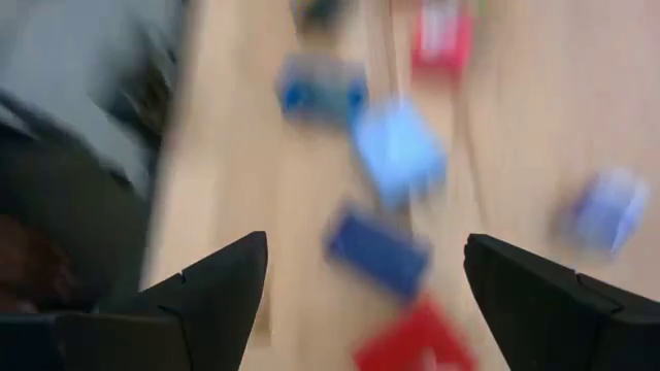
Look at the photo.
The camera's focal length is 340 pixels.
Straight-line distance, the surface at <382, 110> to the surface at <94, 90>: 24 centimetres.
Looking through the camera, the surface at <560, 231> is about 20 centimetres away.
Along the depth axis, the surface at <94, 90> lies beyond the surface at <463, 348> by 9 centimetres.
From the viewpoint of this photo, the surface at <409, 192> is 22 centimetres away.
The surface at <649, 165> has a depth from the camera of 21 centimetres.
The straight-line distance between the surface at <343, 23> and the surface at <463, 348> is 25 centimetres.
